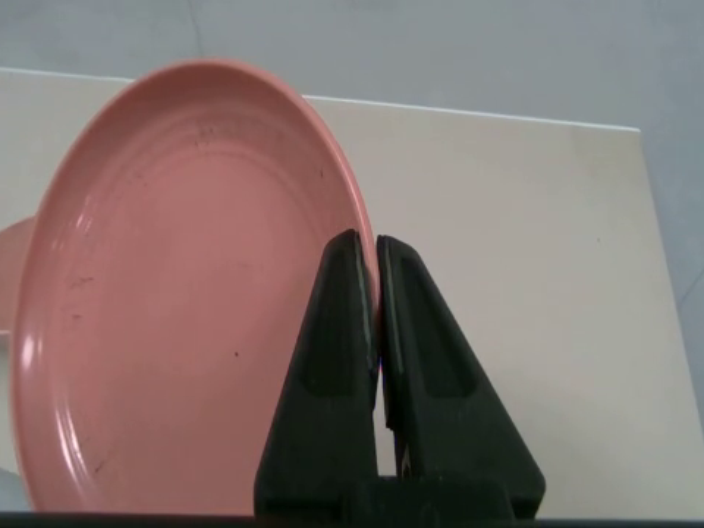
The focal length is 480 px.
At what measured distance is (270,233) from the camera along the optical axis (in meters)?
0.156

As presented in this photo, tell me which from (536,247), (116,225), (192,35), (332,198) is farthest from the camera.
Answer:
(192,35)

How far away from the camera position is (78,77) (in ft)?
2.661

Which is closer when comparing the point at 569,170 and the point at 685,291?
the point at 569,170

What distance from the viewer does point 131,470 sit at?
0.166 meters

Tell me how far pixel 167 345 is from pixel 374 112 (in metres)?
0.583

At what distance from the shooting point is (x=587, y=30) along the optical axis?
1.851ft

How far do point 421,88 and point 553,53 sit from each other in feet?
0.550

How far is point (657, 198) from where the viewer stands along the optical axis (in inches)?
27.07

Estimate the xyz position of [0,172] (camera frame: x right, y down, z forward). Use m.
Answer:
(-0.496, -0.130, 0.655)

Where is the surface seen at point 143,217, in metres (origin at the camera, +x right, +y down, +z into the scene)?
(-0.081, -0.018, 0.182)

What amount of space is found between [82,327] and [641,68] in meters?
0.649

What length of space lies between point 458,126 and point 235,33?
342 millimetres

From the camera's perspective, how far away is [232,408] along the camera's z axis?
152 mm

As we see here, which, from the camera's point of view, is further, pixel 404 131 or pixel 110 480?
pixel 404 131

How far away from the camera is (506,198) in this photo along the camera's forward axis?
1.831 ft

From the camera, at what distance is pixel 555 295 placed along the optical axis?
0.475 meters
